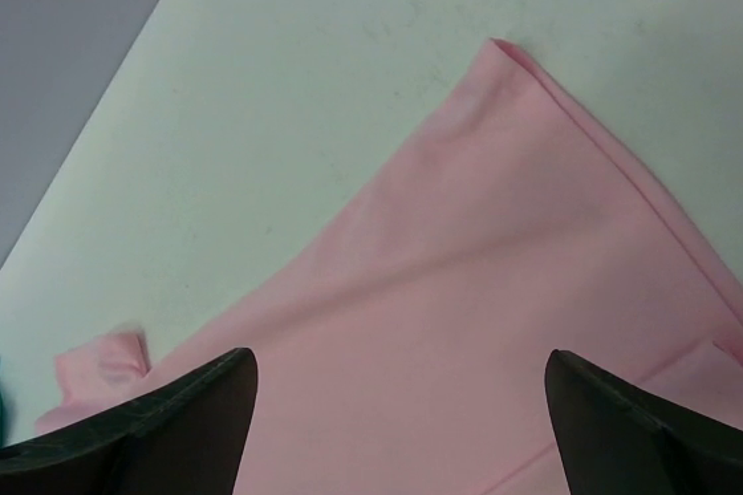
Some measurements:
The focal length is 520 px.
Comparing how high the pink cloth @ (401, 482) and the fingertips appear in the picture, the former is lower.
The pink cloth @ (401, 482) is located 15.8 cm from the end effector's fingertips.
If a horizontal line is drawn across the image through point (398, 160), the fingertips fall below it.
